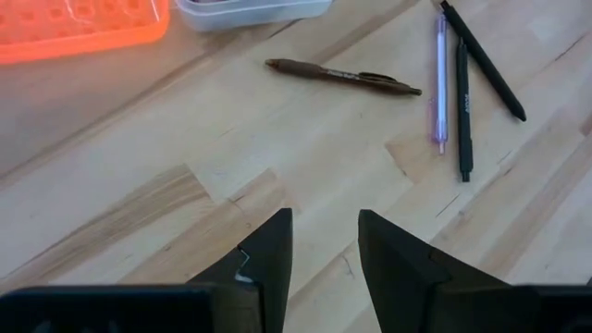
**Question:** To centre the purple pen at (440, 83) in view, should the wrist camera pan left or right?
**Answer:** Right

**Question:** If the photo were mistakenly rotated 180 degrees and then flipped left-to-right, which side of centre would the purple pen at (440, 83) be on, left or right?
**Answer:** Right

